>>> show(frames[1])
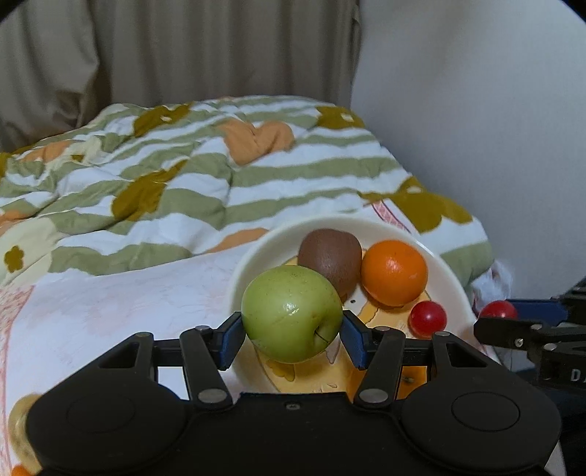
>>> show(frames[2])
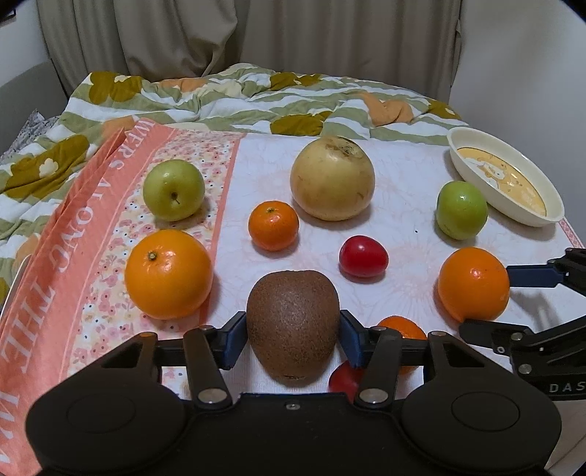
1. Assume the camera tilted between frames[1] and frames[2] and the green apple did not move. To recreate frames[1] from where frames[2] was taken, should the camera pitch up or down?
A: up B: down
A
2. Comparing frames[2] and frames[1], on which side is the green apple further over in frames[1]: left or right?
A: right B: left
A
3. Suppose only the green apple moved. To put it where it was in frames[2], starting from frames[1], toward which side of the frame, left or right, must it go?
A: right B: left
B
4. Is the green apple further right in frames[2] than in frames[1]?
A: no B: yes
A
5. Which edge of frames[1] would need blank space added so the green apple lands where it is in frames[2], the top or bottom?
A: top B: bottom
B
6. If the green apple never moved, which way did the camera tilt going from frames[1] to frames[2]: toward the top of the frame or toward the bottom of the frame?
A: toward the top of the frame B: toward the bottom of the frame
B
